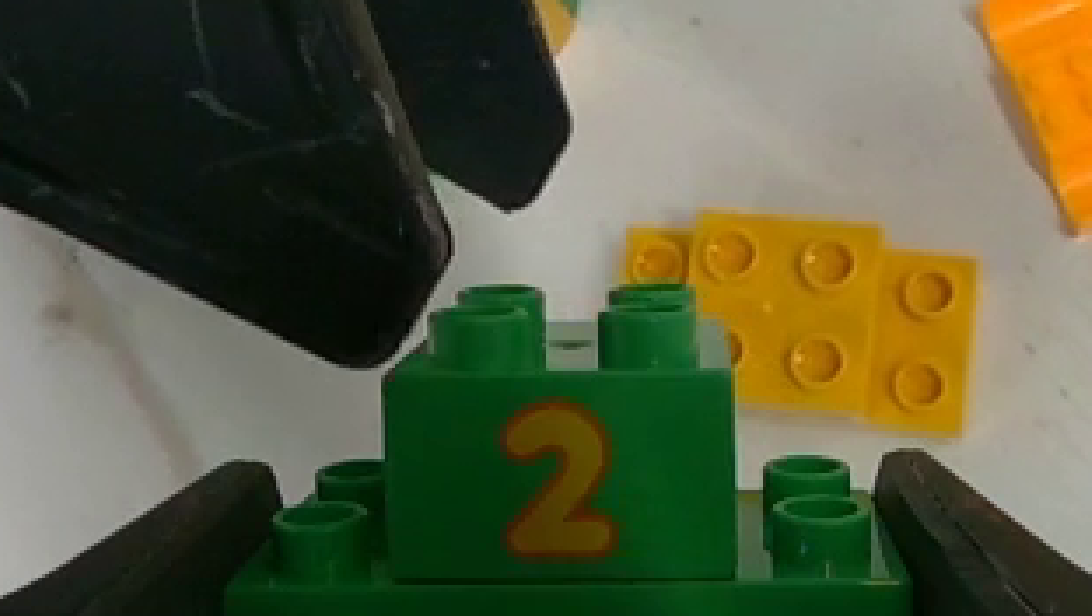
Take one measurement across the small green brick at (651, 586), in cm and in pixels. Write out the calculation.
Real span ≈ 6.1 cm
Opposite edges: (228, 591), (907, 583)
Span in the image = sqrt((907 - 228)^2 + (591 - 583)^2) = 679 px
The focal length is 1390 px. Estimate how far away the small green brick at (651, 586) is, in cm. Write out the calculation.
Depth = focal length * real span / span in the image = 1390 * 6.1 / 679 = 12.5 cm
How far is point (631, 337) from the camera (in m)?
0.12
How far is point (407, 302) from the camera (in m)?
0.11
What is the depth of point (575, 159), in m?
0.28
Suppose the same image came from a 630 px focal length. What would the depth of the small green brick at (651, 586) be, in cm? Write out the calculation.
Depth = focal length * real span / span in the image = 630 * 6.1 / 679 = 5.7 cm
